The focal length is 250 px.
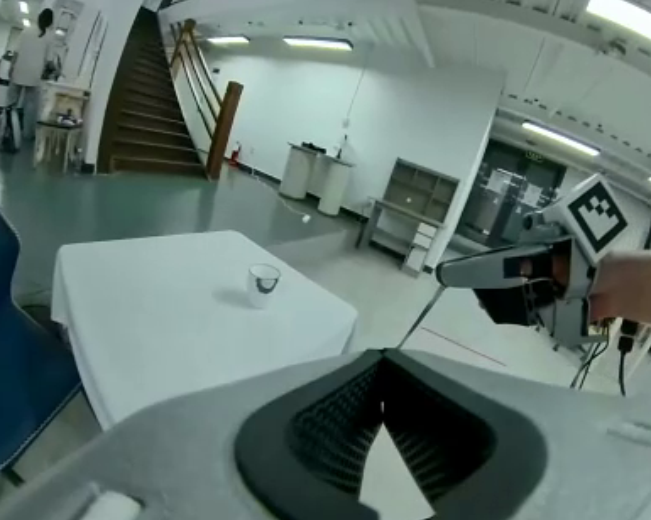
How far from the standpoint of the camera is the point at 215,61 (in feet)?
15.516

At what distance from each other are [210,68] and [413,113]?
16.133 feet

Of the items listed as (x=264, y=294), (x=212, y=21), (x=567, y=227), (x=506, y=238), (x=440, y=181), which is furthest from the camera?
(x=506, y=238)

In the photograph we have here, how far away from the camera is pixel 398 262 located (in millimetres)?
3318

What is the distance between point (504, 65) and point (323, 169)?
2.901 meters

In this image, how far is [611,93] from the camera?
1287 mm

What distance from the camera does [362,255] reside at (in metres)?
3.188

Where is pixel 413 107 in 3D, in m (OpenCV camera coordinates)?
(1.121, -2.079, 2.926)

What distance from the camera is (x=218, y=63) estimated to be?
4681 mm

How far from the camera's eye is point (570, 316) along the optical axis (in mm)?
168

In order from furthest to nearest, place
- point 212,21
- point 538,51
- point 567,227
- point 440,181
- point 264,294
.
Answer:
point 212,21
point 440,181
point 538,51
point 264,294
point 567,227

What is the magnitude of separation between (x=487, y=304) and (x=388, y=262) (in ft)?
10.016

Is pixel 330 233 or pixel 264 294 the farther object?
pixel 330 233

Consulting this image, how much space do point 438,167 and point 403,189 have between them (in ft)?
1.844

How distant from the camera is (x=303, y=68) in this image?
12.040 ft

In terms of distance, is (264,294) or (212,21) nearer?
(264,294)

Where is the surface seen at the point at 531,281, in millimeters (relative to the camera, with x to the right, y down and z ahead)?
(185, 25, 186)

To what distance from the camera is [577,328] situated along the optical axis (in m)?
0.166

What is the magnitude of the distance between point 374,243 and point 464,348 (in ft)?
6.619

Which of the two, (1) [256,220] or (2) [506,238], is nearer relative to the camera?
(1) [256,220]

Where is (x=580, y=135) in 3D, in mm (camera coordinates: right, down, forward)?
(3691, -1785, 2285)

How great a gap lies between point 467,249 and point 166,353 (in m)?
5.318

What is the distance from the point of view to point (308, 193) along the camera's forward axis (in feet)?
13.006
